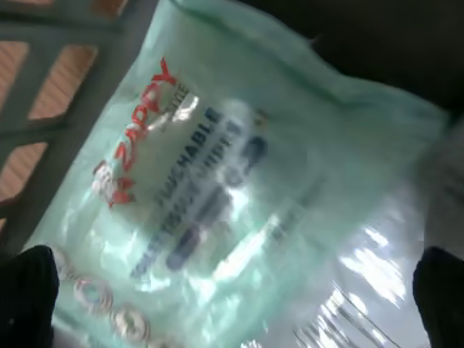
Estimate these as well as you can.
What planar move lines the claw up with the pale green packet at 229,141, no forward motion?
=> 0.0 centimeters to the right, then 2.5 centimeters up
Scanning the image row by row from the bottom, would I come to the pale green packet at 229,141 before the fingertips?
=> no
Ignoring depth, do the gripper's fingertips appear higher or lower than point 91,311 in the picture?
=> higher
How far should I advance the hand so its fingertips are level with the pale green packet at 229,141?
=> 1.9 centimeters
